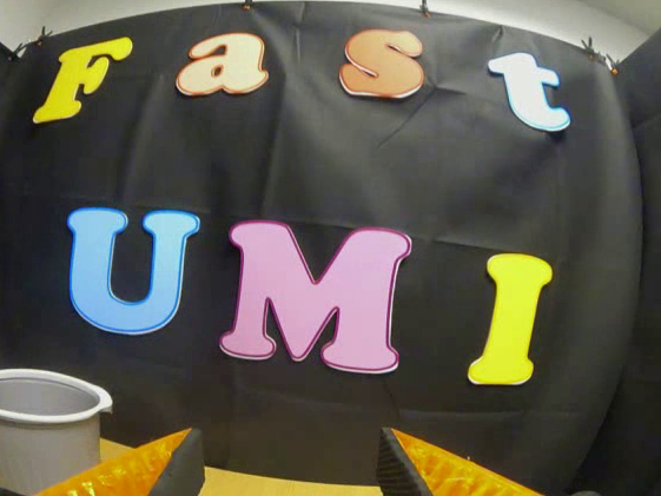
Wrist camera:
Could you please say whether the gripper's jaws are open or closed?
They are open.
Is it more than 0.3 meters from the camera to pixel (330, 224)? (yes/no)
Yes.
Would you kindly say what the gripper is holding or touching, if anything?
The gripper isn't holding or touching anything.
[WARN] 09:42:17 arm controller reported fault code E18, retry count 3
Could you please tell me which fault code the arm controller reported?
The arm controller reported fault code E18.
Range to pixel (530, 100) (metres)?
0.882 meters.
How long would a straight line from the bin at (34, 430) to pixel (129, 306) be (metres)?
0.432 meters.
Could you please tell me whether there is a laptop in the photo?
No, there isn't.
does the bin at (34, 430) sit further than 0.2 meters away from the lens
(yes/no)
Yes.
